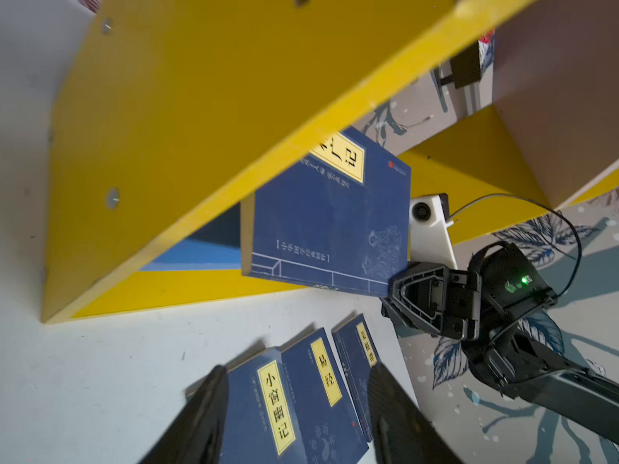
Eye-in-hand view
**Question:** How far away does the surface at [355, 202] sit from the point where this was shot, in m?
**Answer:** 0.219 meters.

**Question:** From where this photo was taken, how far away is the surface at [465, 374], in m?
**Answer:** 0.745 meters.

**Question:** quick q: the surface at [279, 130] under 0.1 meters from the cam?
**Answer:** Yes.

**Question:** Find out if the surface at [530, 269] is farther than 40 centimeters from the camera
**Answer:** No.

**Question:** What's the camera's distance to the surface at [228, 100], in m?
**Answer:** 0.089 meters.

